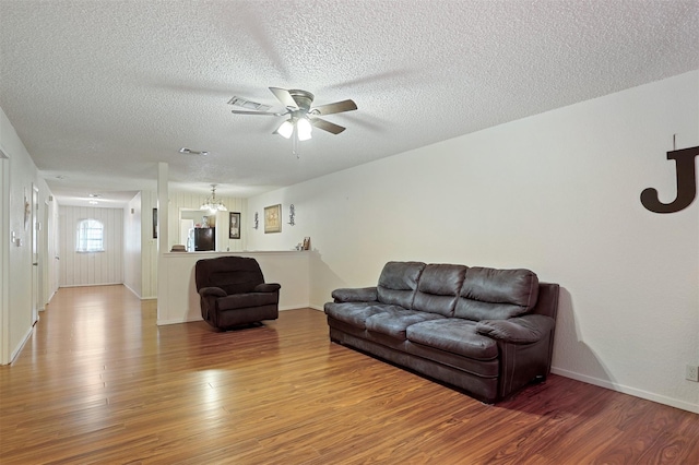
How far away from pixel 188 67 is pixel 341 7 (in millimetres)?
1241

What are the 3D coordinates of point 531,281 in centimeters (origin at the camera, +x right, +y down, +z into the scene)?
(158, 42, 318)

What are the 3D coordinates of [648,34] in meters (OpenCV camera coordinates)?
(1.75, -1.16, 2.15)

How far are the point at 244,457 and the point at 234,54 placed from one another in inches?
94.9

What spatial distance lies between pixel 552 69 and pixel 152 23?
2.58 meters

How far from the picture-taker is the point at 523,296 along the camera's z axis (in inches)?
124

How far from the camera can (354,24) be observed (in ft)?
6.68

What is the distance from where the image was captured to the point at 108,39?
216 cm

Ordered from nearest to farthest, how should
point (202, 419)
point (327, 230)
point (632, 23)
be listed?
point (632, 23) < point (202, 419) < point (327, 230)

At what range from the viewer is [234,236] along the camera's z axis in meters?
9.45

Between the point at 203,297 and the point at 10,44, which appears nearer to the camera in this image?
the point at 10,44

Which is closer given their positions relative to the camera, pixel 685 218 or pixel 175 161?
pixel 685 218

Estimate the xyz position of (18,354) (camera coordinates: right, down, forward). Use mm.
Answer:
(-3474, 1276, 3840)

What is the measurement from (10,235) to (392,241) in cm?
419

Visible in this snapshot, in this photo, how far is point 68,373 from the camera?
10.8 feet

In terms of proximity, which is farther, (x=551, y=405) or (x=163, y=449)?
(x=551, y=405)

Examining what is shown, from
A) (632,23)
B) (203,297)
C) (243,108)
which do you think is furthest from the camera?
(203,297)

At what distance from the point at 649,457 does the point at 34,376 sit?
460 cm

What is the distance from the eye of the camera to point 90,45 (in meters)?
2.22

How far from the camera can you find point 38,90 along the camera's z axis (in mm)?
2834

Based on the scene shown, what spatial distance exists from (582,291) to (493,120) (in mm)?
1799

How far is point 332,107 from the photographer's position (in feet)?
8.91

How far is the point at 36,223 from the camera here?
5.51 metres
